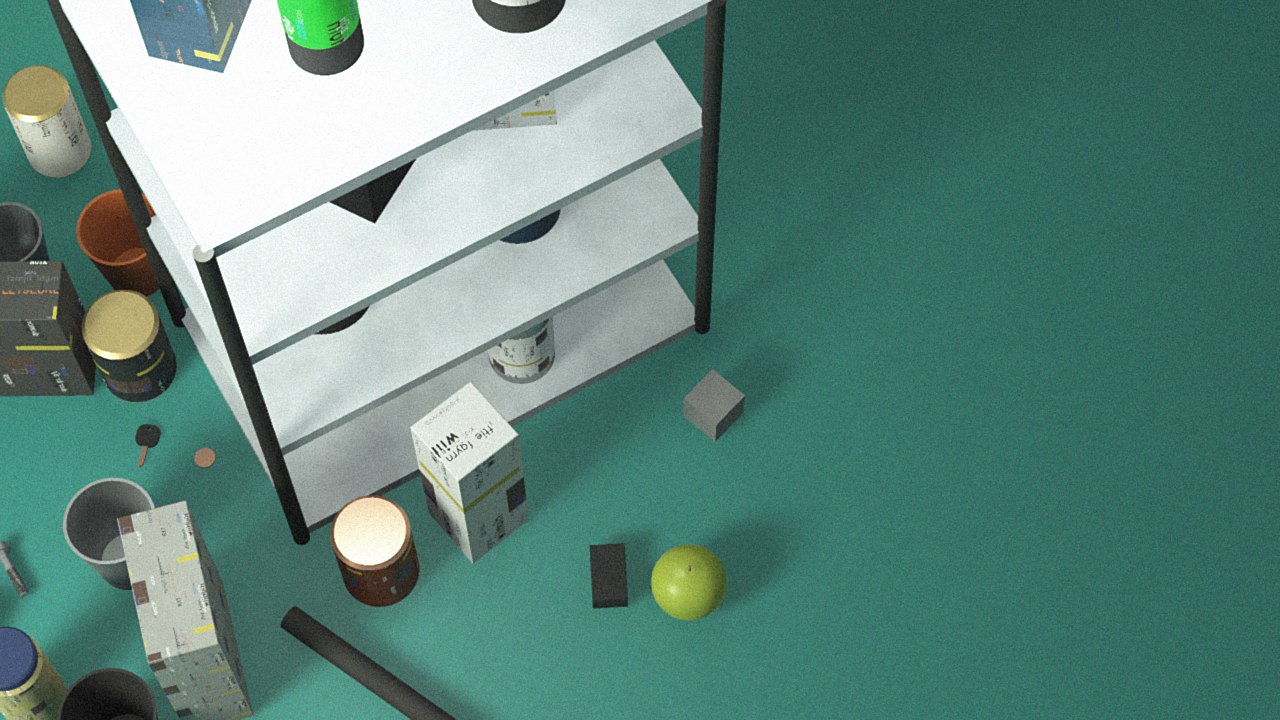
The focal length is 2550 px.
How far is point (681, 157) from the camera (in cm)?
264.1
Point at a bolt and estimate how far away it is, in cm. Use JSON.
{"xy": [12, 570], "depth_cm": 243.9}
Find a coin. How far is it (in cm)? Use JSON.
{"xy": [204, 458], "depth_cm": 249.9}
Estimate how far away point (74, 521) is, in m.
2.380
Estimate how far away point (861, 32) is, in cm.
270.4
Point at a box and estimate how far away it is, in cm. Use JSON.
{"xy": [184, 614], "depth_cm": 220.8}
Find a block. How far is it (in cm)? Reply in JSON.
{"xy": [608, 576], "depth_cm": 242.4}
